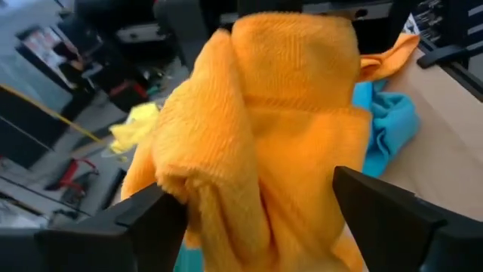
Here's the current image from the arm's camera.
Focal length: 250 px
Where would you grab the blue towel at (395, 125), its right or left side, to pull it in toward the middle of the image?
left
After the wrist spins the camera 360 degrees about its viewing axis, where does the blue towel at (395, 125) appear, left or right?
right
